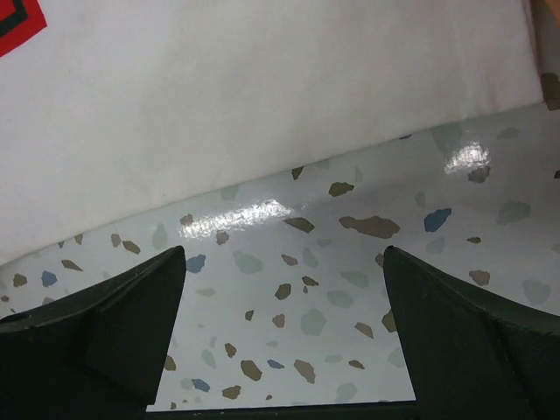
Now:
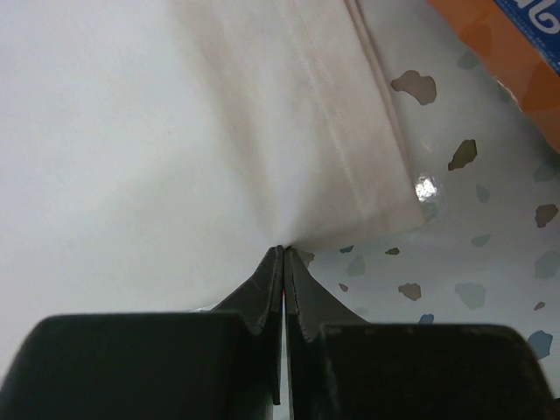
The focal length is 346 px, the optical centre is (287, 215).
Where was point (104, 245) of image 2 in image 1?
[206, 180]
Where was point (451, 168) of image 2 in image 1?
[557, 176]
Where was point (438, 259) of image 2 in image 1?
[515, 255]
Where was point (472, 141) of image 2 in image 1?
out of view
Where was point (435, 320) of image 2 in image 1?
on the gripper
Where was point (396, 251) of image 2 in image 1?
[478, 240]
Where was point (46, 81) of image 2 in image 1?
[180, 15]
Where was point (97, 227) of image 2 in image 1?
[203, 162]
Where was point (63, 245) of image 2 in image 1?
[168, 173]
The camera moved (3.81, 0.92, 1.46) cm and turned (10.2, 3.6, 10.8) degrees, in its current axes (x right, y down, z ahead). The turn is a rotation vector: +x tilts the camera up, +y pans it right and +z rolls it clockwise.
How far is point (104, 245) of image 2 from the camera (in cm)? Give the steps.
Match in image 1: (206, 180)
Lens distortion: small
With the camera's turn undone = (206, 180) rotated by (-10.2, -3.6, -10.8) degrees = (183, 260)
Disparity in x = 183 - 104 = 79 px
Pixels from centre = 183 - 287 = -104 px
Depth = (focal length * move right - pixels from centre * move ahead) / disparity = (346 * 3.81 - (-104) * 1.46) / 79 = (1318.26 - (-151.84)) / 79 = 1470.1 / 79 = 18.6 cm
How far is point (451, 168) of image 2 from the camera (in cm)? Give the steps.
Match in image 1: (557, 176)
Lens distortion: small
With the camera's turn undone = (557, 176) rotated by (-10.2, -3.6, -10.8) degrees = (514, 193)
Disparity in x = 514 - 451 = 63 px
Pixels from centre = 514 - 287 = 227 px
Depth = (focal length * move right - pixels from centre * move ahead) / disparity = (346 * 3.81 - 227 * 1.46) / 63 = (1318.26 - 331.42) / 63 = 986.84 / 63 = 15.7 cm
